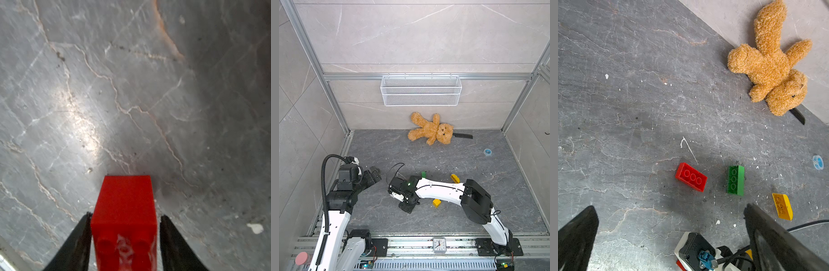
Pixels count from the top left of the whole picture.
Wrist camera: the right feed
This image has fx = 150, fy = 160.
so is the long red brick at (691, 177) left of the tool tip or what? no
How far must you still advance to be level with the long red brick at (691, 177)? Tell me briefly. 0.174 m more.
